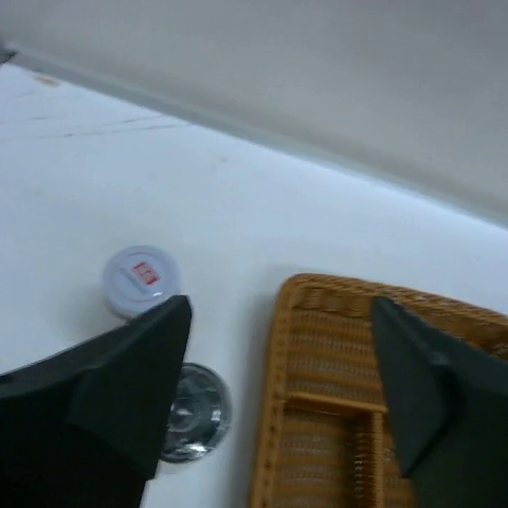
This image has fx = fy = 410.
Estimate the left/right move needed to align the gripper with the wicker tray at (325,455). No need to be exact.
right by 4 cm

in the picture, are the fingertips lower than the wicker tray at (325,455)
no

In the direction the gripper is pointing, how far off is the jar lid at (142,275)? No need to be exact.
around 12 cm

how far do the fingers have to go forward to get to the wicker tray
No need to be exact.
around 2 cm

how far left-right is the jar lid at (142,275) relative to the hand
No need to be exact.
left by 12 cm

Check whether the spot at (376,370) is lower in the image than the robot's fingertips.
yes

